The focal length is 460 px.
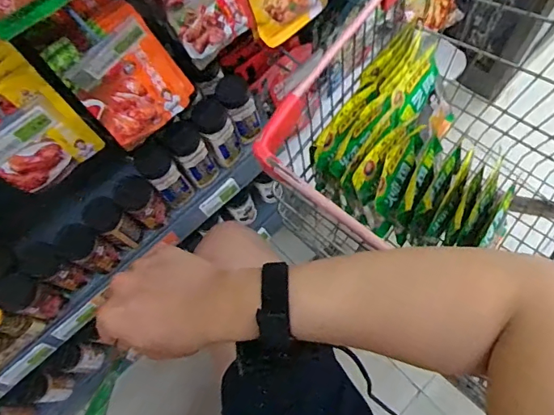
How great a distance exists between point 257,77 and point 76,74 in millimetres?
463

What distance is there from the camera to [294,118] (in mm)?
518

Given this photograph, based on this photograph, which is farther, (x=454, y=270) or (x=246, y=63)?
(x=246, y=63)

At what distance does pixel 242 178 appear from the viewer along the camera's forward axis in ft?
2.846

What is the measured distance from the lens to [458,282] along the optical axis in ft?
1.032

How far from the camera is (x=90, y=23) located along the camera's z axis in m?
0.564

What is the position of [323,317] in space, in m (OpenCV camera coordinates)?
(0.036, 0.081, 0.342)

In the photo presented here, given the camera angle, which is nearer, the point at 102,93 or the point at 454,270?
the point at 454,270

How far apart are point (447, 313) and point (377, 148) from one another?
340 mm

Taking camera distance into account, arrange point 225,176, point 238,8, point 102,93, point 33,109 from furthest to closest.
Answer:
point 225,176, point 238,8, point 102,93, point 33,109

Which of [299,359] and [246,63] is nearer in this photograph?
[299,359]

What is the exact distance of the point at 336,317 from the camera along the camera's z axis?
341 millimetres

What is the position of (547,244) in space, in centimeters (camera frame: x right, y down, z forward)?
(43.1, 5.8, 71.2)

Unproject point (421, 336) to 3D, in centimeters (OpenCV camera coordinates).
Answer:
(10.2, 9.0, 32.1)

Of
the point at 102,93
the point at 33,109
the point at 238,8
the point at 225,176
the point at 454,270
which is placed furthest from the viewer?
the point at 225,176

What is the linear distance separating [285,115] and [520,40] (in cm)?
81.4

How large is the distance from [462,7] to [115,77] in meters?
0.898

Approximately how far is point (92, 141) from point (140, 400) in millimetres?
684

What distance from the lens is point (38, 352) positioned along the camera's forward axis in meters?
0.779

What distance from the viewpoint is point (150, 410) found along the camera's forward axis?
1.098 meters

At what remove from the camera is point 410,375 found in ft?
3.404

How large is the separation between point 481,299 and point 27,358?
2.401 ft

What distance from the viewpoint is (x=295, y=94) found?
50.9 centimetres
